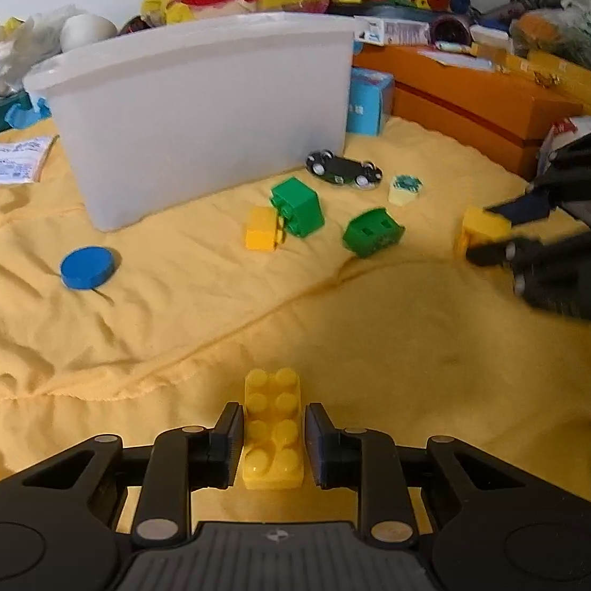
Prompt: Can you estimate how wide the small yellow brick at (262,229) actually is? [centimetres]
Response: About 2.5 centimetres.

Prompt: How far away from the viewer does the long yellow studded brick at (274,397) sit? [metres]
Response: About 0.146 metres.

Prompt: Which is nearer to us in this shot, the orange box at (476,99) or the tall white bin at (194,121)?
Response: The tall white bin.

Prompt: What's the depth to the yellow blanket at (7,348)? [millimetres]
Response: About 199 millimetres.

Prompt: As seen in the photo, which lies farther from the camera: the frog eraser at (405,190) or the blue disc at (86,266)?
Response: The frog eraser.

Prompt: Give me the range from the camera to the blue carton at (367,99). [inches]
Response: About 14.6 inches.

